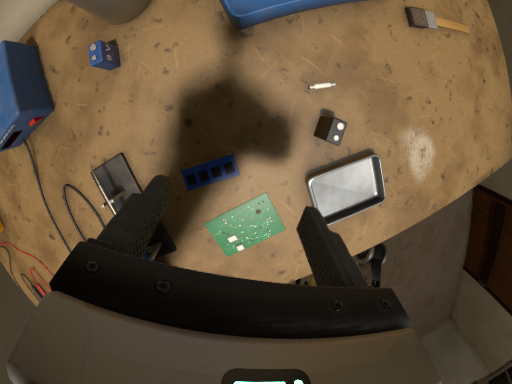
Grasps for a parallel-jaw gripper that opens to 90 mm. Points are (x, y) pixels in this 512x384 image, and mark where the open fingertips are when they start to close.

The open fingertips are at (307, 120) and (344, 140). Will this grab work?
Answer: Yes

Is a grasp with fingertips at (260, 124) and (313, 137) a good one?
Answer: No

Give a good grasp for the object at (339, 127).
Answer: [[304, 119], [348, 139]]

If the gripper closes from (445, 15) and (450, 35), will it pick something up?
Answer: Yes

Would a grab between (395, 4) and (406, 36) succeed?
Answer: No

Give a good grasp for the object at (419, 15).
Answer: [[437, 12], [443, 34]]

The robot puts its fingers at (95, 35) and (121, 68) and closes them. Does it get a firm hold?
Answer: No

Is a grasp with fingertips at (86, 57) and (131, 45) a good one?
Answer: Yes

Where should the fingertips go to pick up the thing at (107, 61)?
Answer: [[88, 62], [128, 49]]

